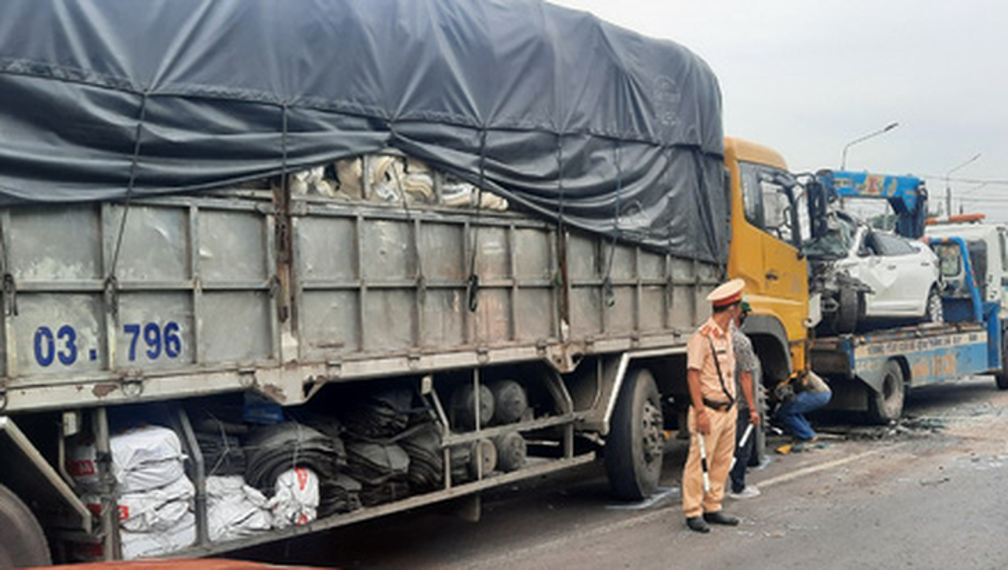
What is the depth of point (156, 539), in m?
4.391
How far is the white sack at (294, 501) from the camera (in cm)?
491.4
